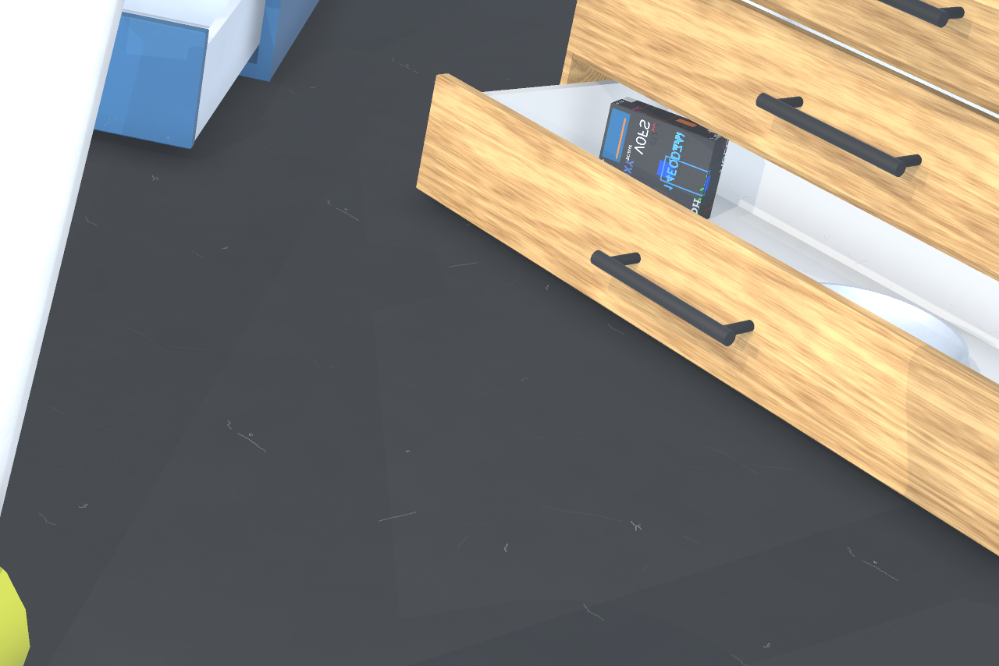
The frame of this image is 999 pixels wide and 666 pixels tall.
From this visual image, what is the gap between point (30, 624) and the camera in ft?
3.349

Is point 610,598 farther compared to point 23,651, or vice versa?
point 610,598

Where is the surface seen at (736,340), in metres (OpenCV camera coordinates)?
(0.159, 0.005, 1.388)

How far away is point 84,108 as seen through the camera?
2.144ft

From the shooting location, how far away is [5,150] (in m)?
0.645

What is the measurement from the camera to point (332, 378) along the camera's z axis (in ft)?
4.332

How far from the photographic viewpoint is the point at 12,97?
636mm

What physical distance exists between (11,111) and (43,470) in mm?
545

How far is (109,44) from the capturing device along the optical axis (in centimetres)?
65.2

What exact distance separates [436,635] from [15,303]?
0.452 meters

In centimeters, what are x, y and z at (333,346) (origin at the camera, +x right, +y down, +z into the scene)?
(-10.9, 0.9, 136.2)

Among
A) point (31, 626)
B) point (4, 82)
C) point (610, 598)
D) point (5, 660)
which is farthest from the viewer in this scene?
point (610, 598)

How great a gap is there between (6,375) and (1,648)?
13.5 cm

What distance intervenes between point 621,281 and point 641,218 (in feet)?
0.173

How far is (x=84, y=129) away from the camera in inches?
25.94

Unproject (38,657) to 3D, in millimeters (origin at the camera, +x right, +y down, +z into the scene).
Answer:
(-222, 156, 998)

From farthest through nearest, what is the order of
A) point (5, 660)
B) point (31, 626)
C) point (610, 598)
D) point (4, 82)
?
point (610, 598)
point (31, 626)
point (5, 660)
point (4, 82)

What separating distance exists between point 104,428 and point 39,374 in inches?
2.83

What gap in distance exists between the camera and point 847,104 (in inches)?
57.38

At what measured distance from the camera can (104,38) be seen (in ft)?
2.112

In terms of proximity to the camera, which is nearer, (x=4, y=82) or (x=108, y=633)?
(x=4, y=82)

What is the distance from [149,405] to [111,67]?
0.416 meters

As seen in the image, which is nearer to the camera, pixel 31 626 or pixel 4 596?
pixel 4 596
